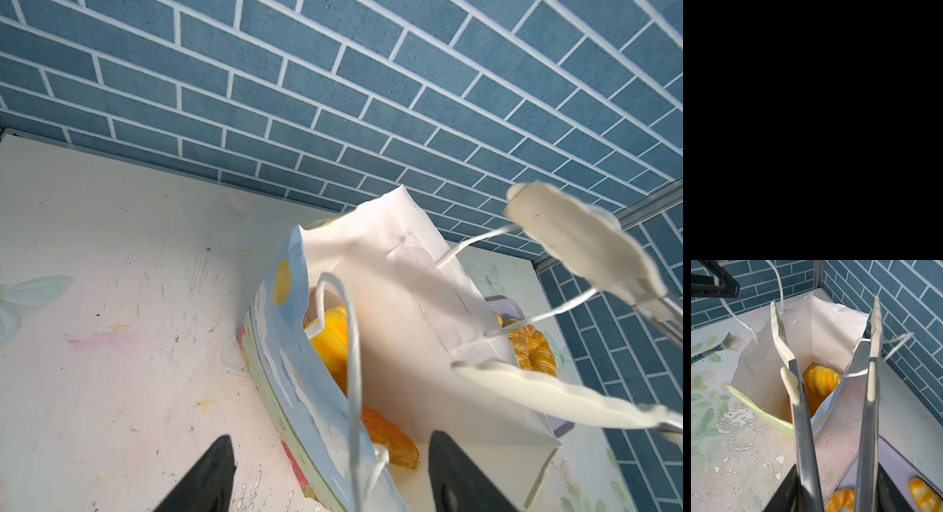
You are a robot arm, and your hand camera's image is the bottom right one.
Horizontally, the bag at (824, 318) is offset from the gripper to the left.
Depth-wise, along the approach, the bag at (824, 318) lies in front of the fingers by 248 mm.
